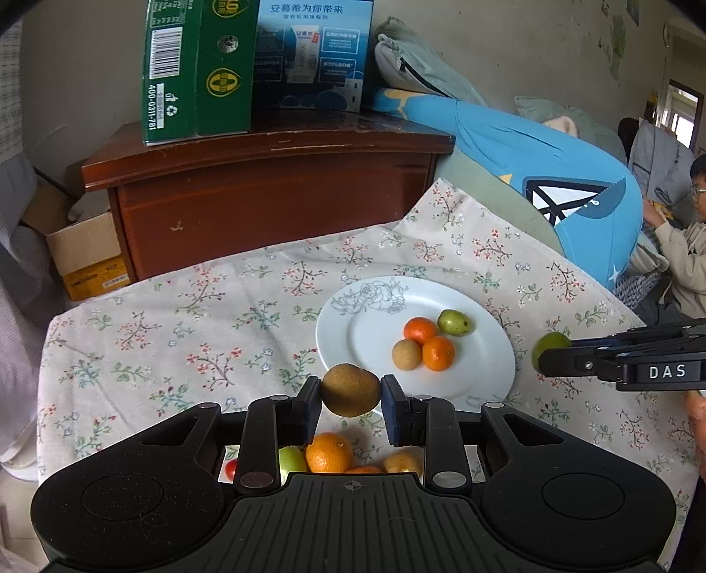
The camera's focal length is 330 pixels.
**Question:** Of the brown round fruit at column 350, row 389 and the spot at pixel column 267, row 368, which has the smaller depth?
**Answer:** brown round fruit at column 350, row 389

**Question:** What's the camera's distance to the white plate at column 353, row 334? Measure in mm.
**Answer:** 327

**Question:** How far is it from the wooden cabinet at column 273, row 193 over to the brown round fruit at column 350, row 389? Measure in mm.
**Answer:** 301

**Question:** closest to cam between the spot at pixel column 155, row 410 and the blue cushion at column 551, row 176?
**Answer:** spot at pixel column 155, row 410

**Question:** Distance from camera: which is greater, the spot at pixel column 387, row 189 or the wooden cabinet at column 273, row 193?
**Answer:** spot at pixel column 387, row 189

